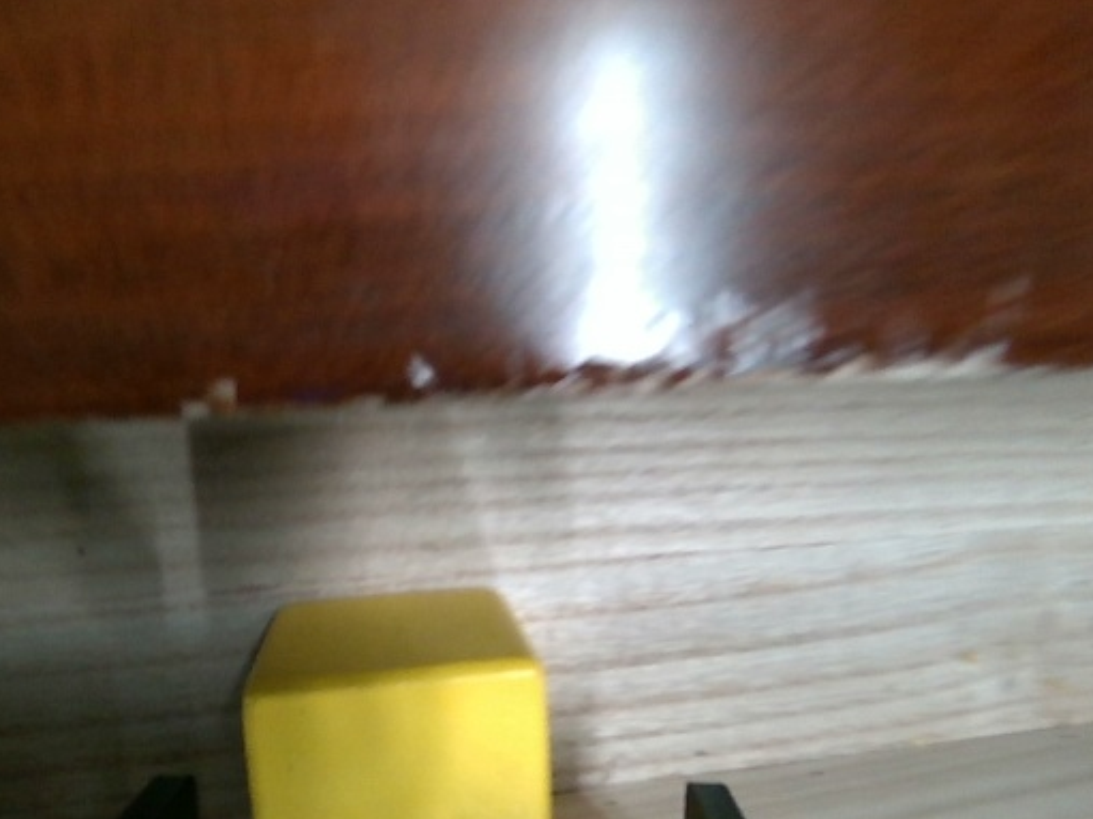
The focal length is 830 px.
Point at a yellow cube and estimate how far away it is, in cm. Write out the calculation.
Pixel: (396, 706)
Endpoints: (249, 782), (549, 757)
Apparent span = √((549 - 249)² + (782 - 757)²) = 301 px
Real span ≈ 5.0 cm
Depth = focal length × real span / apparent span = 830 × 5.0 / 301 = 13.8 cm
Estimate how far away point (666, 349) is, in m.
0.09
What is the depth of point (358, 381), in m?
0.09
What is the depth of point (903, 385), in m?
0.19
